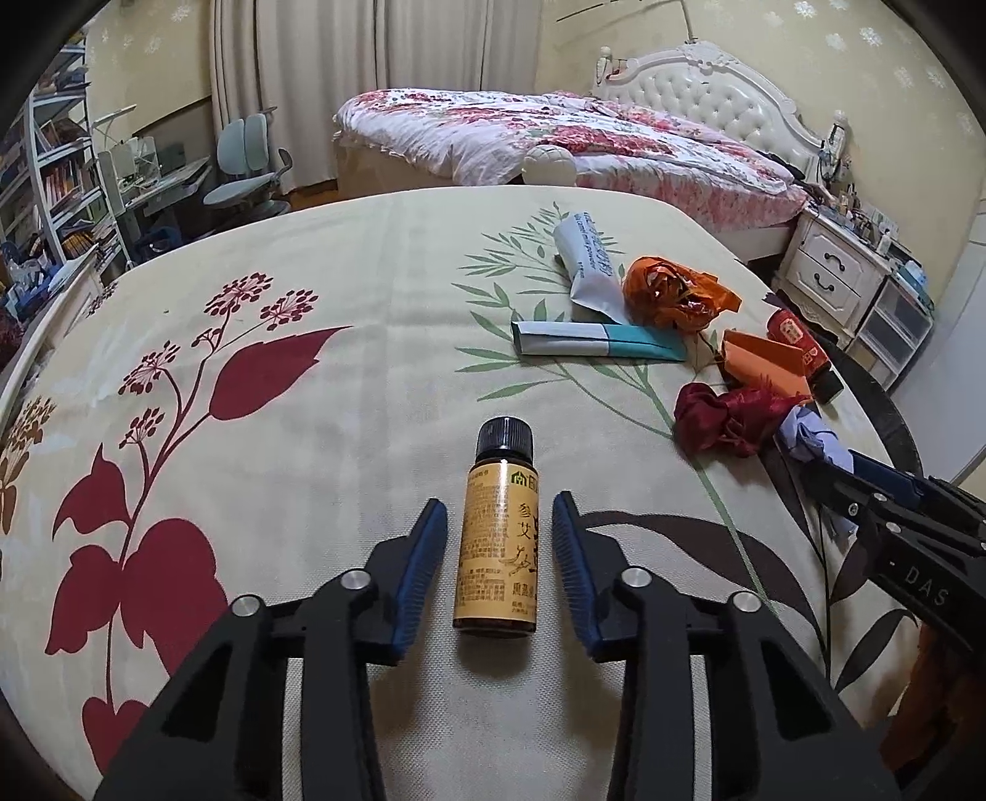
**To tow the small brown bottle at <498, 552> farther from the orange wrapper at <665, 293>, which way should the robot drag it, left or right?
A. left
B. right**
A.

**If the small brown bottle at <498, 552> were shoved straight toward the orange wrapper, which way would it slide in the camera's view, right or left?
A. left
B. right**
B.

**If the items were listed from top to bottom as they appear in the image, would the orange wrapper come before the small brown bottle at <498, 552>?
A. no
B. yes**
B.

